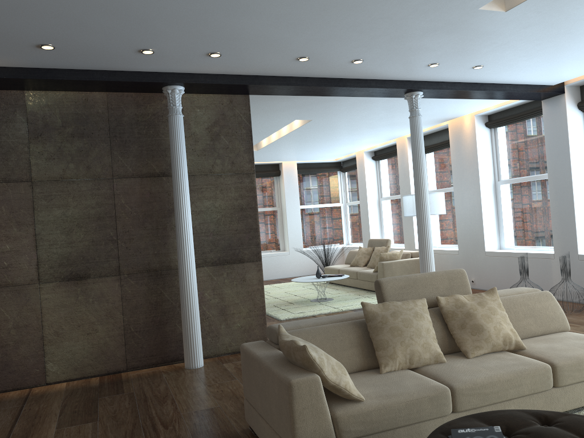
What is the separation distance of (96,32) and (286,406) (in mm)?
3137

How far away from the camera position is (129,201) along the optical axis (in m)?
5.29

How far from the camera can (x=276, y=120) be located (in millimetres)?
7792

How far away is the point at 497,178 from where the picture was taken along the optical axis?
28.5ft

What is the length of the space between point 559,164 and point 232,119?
183 inches

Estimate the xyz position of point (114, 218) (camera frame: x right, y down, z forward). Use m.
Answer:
(-1.84, 0.00, 5.23)

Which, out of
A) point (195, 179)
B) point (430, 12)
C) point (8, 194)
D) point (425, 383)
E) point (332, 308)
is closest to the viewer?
point (425, 383)

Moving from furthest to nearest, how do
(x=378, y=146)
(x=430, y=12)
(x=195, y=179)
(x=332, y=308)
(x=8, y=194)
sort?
1. (x=378, y=146)
2. (x=332, y=308)
3. (x=195, y=179)
4. (x=8, y=194)
5. (x=430, y=12)

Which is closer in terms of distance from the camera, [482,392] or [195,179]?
[482,392]

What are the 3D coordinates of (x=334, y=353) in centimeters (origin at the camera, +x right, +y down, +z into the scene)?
(28, 88, 331)

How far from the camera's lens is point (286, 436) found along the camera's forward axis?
8.87 feet

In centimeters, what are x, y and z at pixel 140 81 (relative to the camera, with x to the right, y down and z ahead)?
(-148, -135, 495)

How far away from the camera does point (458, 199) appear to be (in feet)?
30.0

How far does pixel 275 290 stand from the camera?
1072 centimetres

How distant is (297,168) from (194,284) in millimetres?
8648

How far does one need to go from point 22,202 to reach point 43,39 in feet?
5.61

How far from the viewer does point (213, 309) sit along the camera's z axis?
555 cm

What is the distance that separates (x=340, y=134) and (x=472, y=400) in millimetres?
7077

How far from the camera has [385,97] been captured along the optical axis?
251 inches

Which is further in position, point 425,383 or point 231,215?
point 231,215

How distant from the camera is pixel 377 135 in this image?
9.95 metres

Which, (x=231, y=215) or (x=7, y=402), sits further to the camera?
(x=231, y=215)

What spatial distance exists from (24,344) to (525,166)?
7414mm
